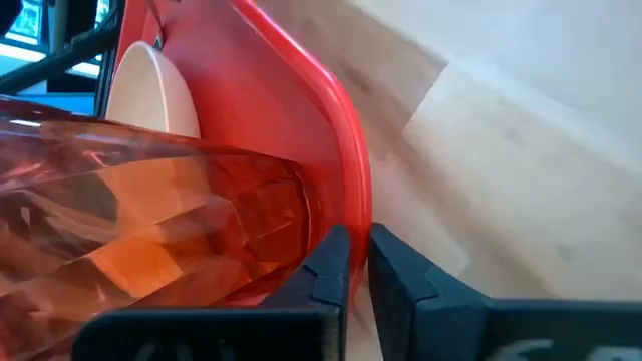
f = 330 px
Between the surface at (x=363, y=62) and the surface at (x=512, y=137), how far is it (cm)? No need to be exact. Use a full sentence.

The actual distance between the surface at (x=512, y=137) and the surface at (x=363, y=62) is close to 7 centimeters.

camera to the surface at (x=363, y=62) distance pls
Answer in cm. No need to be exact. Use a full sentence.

The surface at (x=363, y=62) has a depth from the camera of 14 centimeters.

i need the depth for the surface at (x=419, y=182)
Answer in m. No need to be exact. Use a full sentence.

The z-distance from the camera to the surface at (x=419, y=182) is 0.12 meters.

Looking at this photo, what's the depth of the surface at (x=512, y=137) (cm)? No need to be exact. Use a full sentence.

From where the picture was taken, the surface at (x=512, y=137) is about 10 centimeters away.

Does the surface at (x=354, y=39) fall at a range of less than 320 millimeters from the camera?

yes

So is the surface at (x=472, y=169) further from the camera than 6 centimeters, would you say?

yes

